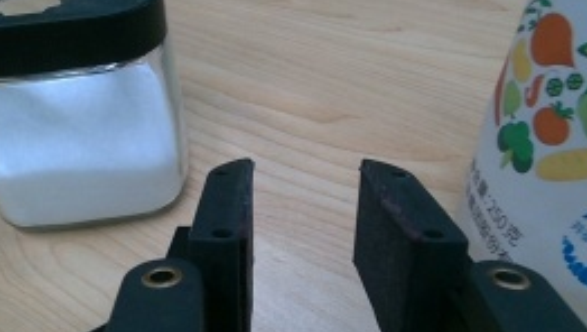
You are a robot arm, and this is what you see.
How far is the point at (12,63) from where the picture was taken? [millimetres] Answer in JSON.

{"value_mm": 125}

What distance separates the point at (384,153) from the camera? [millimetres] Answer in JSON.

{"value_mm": 213}

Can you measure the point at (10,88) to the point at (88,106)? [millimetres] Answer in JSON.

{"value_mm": 22}

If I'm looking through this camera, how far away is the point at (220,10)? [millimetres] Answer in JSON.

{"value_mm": 317}

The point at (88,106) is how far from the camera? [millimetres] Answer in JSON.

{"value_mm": 143}

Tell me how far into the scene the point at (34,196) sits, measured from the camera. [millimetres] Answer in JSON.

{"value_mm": 158}

